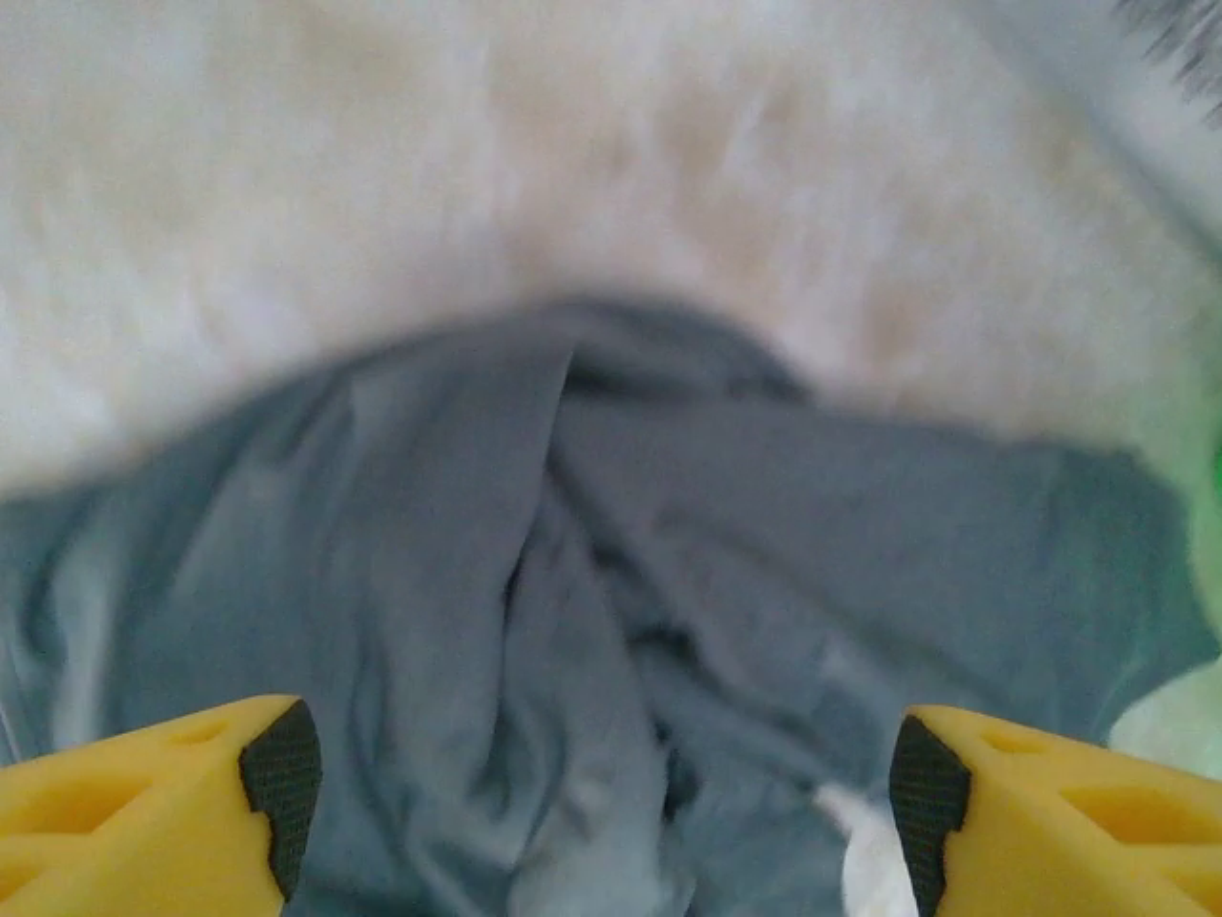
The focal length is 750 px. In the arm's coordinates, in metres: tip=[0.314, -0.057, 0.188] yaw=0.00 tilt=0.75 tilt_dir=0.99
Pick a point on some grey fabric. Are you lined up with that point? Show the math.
Grey fabric: at (596, 593)
Going straight down, the gripper lands at: (366, 640)
Error right in the picture ≈ 0.065 m
Error up in the picture ≈ 0.015 m
Picture right, in the arm's axes = (cos(yaw), sin(yaw)) = (cos(0.00), sin(0.00)) = (1.000, 0.000)
Picture up, in the arm's axes = (-sin(yaw), cos(yaw)) = (0.000, 1.000)
Move = error right × picture right + error up × picture up = 0.065 × (1.000, 0.000) + 0.015 × (0.000, 1.000) = (0.065, 0.015) m
Goal = tip + move = (0.314, -0.057) + (0.065, 0.015) = (0.379, -0.042) m
Distance to move = √(0.065² + 0.015²) = 0.067 m
Lined up (within 0.02 m)? 0.067 ≥ 0.02, so no
